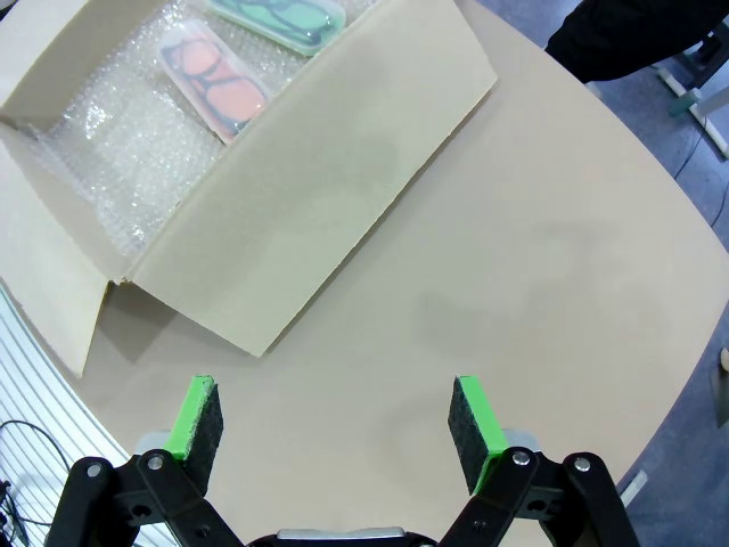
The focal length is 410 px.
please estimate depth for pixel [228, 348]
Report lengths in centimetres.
Somewhere near 34.9 centimetres.

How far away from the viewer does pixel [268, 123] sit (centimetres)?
About 26.2 centimetres.

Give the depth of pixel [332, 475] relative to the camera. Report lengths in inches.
13.5 inches from the camera.

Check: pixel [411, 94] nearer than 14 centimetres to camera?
No.

